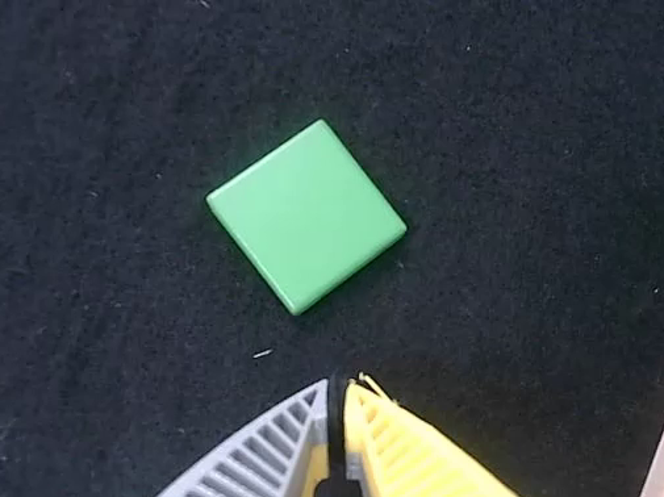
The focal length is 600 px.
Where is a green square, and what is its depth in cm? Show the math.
Location: (307, 217)
Edges: (262, 158), (352, 274)
Size in the image = sqrt((352 - 262)**2 + (274 - 158)**2) = 147 px
Physical size ~ 3.5 cm
Distance = focal length * physical size / size in the image = 600 * 3.5 / 147 = 14.3 cm
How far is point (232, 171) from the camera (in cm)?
15.0
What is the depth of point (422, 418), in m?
0.148
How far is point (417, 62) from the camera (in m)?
0.159
